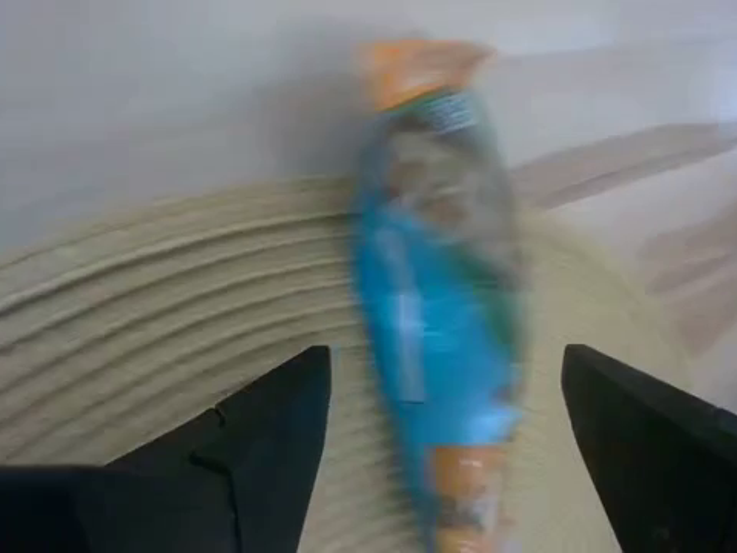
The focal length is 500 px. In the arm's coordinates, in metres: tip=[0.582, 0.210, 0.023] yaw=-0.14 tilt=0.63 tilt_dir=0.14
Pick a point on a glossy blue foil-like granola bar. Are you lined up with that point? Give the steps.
Glossy blue foil-like granola bar: at (433, 314)
Spot straight below the gripper: (427, 353)
Error right in the picture ≈ 0.002 m
Error up in the picture ≈ 0.009 m
Picture right, in the arm's axes = (cos(yaw), sin(yaw)) = (cos(-0.14), sin(-0.14)) = (0.990, -0.140)
Picture up, in the arm's axes = (-sin(yaw), cos(yaw)) = (0.140, 0.990)
Move = error right · picture right + error up · picture up = 0.002 · (0.990, -0.140) + 0.009 · (0.140, 0.990) = (0.003, 0.009) m
New position = tip + move = (0.582, 0.210) + (0.003, 0.009) = (0.585, 0.219) m
Length of the move = √(0.003² + 0.009²) = 0.009 m
Lined up (within 0.02 m)? 0.009 < 0.02, so yes
